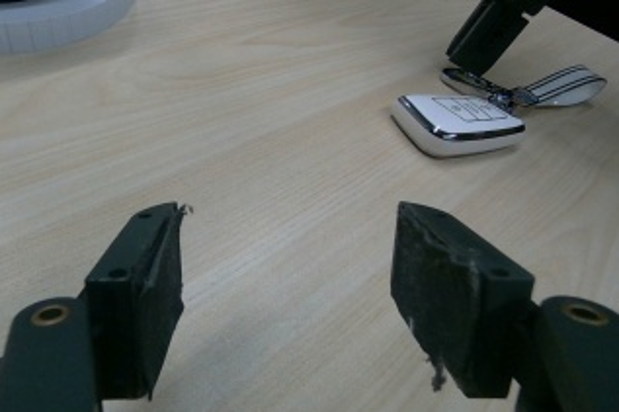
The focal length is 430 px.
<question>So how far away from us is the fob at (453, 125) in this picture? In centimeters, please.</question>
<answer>21.4 centimeters</answer>
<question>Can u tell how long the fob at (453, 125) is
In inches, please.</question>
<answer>2.8 inches</answer>
